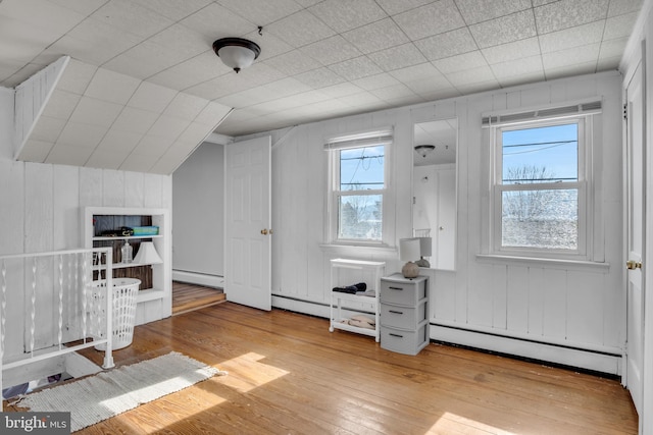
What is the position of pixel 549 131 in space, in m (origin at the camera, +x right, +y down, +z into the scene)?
(1.96, -0.75, 3.25)

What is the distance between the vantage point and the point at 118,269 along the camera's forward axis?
14.1 feet

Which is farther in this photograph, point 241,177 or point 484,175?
point 241,177

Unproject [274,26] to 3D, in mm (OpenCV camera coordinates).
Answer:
(-317, -1174, 2277)

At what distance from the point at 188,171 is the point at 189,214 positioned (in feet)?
2.57

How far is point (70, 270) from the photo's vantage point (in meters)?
3.57

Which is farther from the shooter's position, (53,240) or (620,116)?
(53,240)

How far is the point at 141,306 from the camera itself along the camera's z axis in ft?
14.0

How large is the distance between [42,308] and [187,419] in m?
2.16

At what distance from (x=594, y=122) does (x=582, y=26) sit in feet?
3.40

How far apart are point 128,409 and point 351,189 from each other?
3010 millimetres

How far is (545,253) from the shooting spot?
3.24m

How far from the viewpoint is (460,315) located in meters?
3.62

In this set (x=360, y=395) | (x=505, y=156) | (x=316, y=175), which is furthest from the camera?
(x=316, y=175)

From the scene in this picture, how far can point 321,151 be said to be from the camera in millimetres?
4598

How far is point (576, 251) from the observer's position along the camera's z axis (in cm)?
312

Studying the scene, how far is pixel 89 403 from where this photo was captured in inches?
97.3

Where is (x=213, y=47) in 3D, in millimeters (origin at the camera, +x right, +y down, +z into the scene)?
(-762, -1152, 2504)

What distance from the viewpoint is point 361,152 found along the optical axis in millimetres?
4363

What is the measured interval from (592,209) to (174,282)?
617 centimetres

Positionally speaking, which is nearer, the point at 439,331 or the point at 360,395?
the point at 360,395

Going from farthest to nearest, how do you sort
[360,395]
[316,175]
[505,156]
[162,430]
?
[316,175]
[505,156]
[360,395]
[162,430]

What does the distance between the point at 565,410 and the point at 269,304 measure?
337cm
